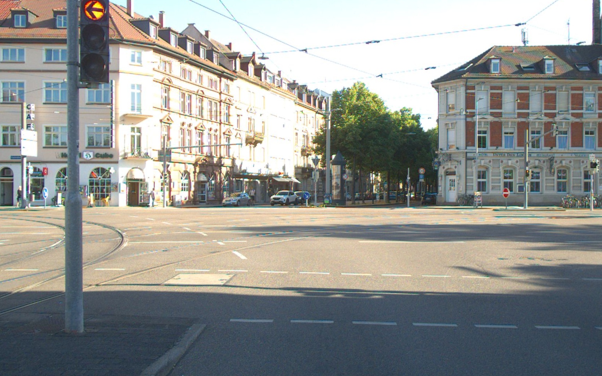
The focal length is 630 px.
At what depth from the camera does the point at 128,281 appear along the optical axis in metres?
9.56

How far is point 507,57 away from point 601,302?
5570 cm

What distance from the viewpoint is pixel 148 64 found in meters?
59.4

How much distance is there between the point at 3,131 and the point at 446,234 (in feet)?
167

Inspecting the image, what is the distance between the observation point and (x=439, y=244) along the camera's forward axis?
52.6 ft

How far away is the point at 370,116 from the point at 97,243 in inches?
2147

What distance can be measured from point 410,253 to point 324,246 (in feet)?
7.60

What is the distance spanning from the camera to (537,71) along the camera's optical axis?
57489 mm

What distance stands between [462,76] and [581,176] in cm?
1408

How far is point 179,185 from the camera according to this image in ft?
212

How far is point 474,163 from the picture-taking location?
187 ft

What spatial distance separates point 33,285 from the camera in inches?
365

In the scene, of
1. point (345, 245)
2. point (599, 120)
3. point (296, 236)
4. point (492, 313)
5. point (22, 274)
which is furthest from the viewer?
point (599, 120)

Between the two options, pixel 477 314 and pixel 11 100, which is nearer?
pixel 477 314

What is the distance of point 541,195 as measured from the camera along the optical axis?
5675 cm

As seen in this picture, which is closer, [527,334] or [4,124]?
[527,334]

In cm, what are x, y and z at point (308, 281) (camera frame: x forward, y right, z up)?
(973, 11, -138)

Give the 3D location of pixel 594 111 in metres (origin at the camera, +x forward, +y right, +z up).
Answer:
(56.65, 27.07, 6.68)

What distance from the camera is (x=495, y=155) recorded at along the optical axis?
56874mm

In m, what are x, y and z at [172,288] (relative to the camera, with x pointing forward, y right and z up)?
(8.83, -1.78, -1.33)

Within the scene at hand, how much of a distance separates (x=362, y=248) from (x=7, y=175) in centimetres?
5278

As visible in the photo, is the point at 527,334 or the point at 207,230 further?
the point at 207,230

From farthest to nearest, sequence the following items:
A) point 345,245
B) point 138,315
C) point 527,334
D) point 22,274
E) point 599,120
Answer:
point 599,120 → point 345,245 → point 22,274 → point 138,315 → point 527,334
